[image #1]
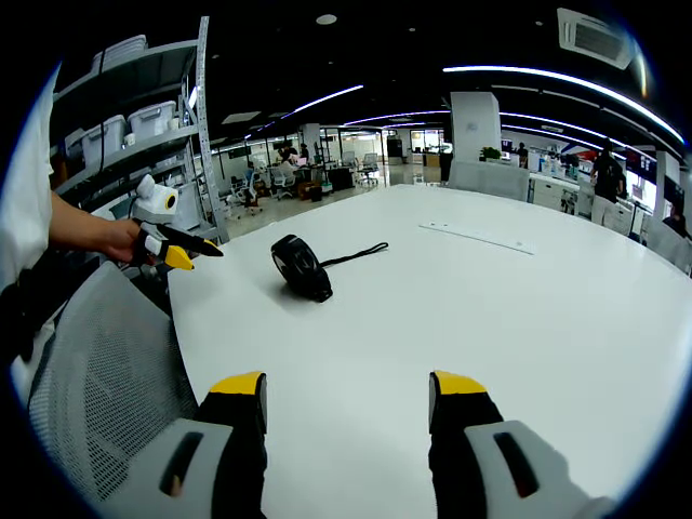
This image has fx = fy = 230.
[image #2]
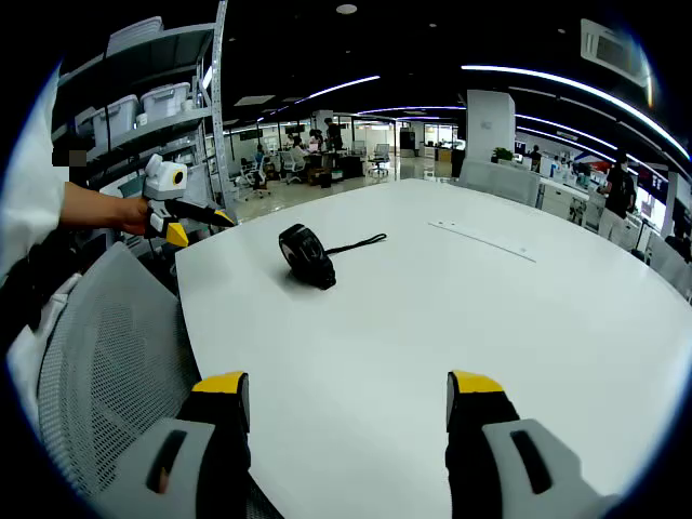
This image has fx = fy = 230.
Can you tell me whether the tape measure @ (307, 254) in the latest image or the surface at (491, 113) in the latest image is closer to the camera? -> the tape measure @ (307, 254) in the latest image
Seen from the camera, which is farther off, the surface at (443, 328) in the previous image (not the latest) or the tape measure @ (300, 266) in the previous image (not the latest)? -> the tape measure @ (300, 266) in the previous image (not the latest)
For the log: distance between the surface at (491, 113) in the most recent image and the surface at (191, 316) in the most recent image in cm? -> 560.0 cm
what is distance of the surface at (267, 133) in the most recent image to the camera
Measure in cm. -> 501.0 cm
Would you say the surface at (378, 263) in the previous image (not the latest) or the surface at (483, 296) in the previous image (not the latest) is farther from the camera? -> the surface at (378, 263) in the previous image (not the latest)
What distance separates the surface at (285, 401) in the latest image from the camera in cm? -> 19.1 cm
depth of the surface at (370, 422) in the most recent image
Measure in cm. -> 17.1 cm
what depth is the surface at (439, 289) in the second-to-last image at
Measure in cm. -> 32.3 cm
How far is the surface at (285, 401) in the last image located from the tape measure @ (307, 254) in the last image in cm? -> 20.3 cm
